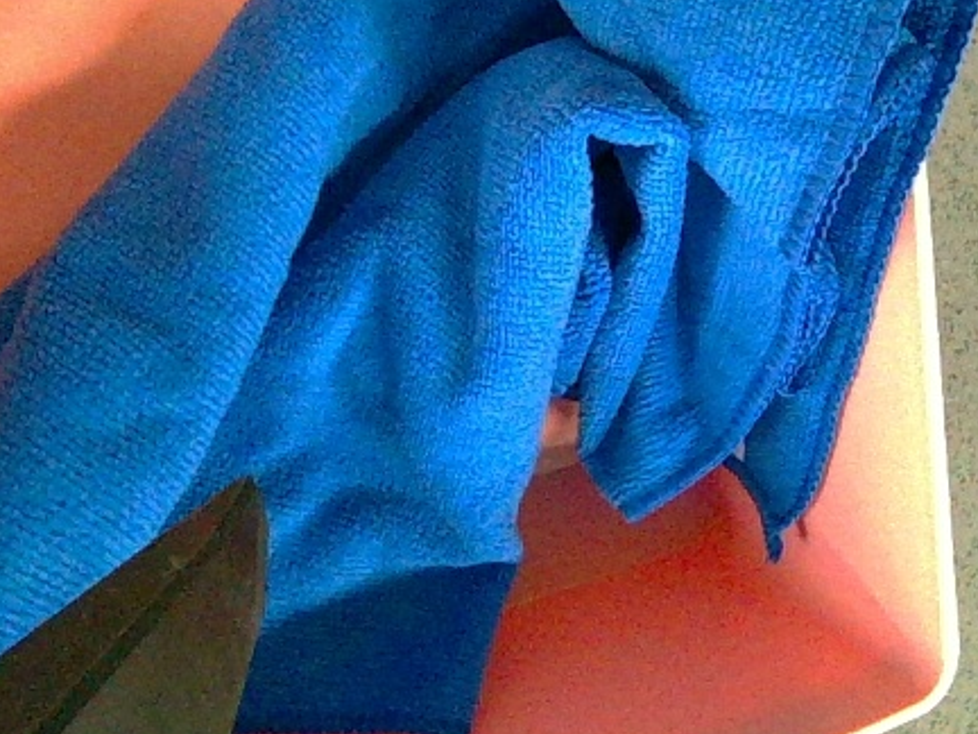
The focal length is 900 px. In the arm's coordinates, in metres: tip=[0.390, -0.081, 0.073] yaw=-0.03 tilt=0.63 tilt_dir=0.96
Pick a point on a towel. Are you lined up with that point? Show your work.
Towel: pixel (490, 295)
Spot straight below the gripper: (409, 397)
Gap right in the image: about 0.013 m
Gap up in the image: about 0.022 m
Image right, in the arm's axes = (cos(yaw), sin(yaw)) = (cos(-0.03), sin(-0.03)) = (1.000, -0.030)
Image up, in the arm's axes = (-sin(yaw), cos(yaw)) = (0.030, 1.000)
Move = gap right * image right + gap up * image up = 0.013 * (1.000, -0.030) + 0.022 * (0.030, 1.000) = (0.014, 0.022) m
New position = tip + move = (0.390, -0.081) + (0.014, 0.022) = (0.404, -0.059) m
Length of the move = sqrt(0.014^2 + 0.022^2) = 0.026 m
Lined up (within 0.02 m)? 0.026 >= 0.02, so no
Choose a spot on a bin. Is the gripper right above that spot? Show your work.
Bin: pixel (736, 658)
Spot straight below the gripper: (409, 397)
Gap right in the image: about 0.087 m
Gap up in the image: about -0.069 m
Image right, in the arm's axes = (cos(yaw), sin(yaw)) = (cos(-0.03), sin(-0.03)) = (1.000, -0.030)
Image up, in the arm's axes = (-sin(yaw), cos(yaw)) = (0.030, 1.000)
Move = gap right * image right + gap up * image up = 0.087 * (1.000, -0.030) + (-0.069) * (0.030, 1.000) = (0.085, -0.072) m
New position = tip + move = (0.390, -0.081) + (0.085, -0.072) = (0.475, -0.153) m
Length of the move = sqrt(0.085^2 + (-0.072)^2) = 0.111 m
Lined up (within 0.02 m)? 0.111 >= 0.02, so no
